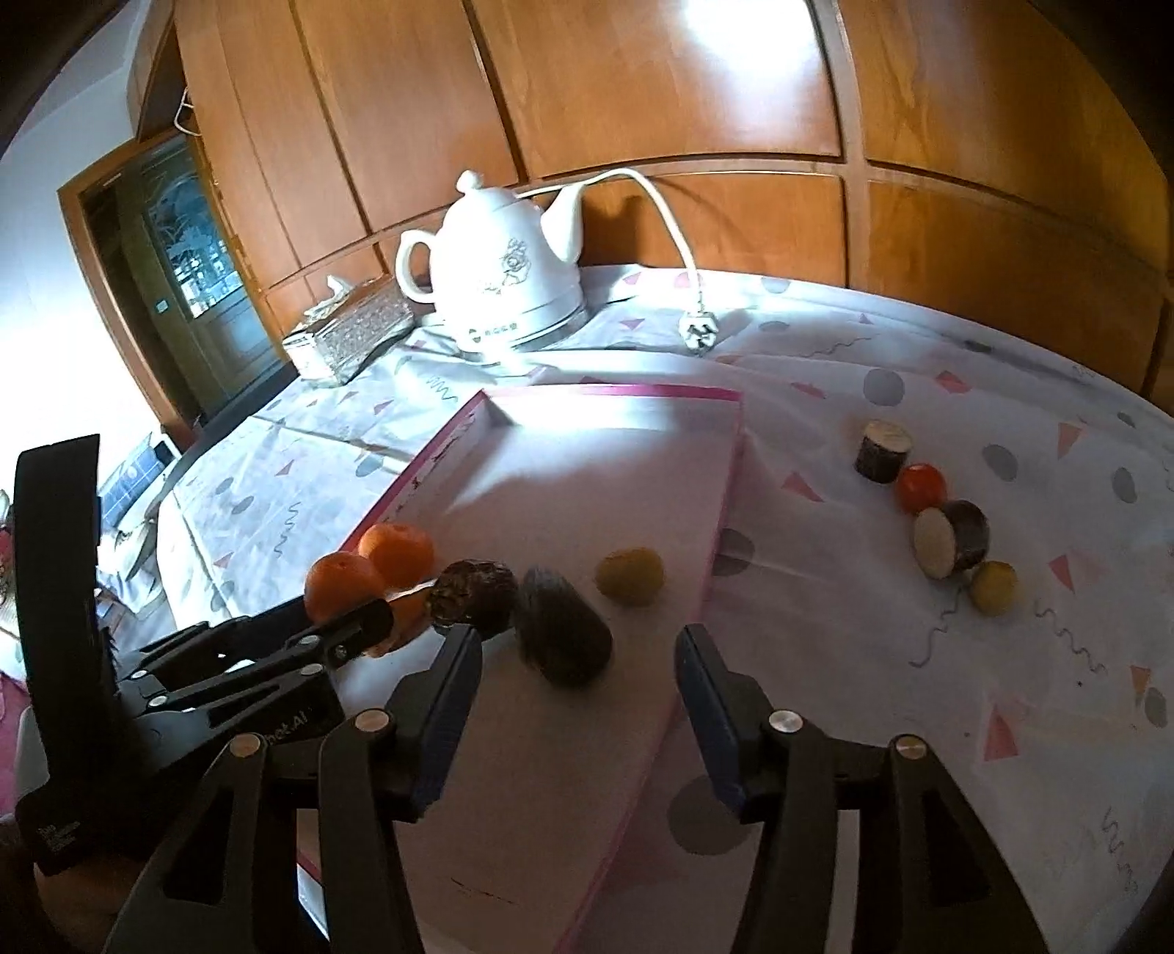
**which is deeper the pink-rimmed white tray @ (715, 505) or the small yellow fruit @ (629, 577)
A) the pink-rimmed white tray B) the small yellow fruit**
A

**the small yellow fruit @ (629, 577), width
A) 15mm B) 30mm**
B

**Could you work out the distance between the pink-rimmed white tray @ (715, 505) and the red fruit @ (921, 487)?
A) 79mm B) 117mm**
B

